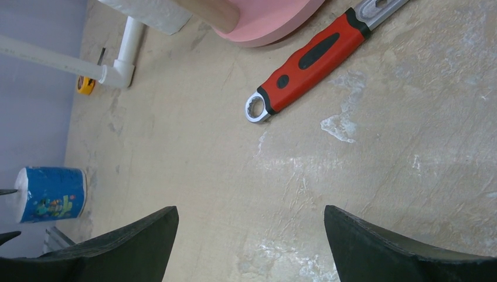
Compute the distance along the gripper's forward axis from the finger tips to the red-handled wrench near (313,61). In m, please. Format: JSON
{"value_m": 0.123}
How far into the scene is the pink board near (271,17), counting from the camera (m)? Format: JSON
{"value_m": 0.235}
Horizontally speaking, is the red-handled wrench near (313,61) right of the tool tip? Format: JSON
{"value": true}
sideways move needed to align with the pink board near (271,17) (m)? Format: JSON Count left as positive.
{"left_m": -0.022}
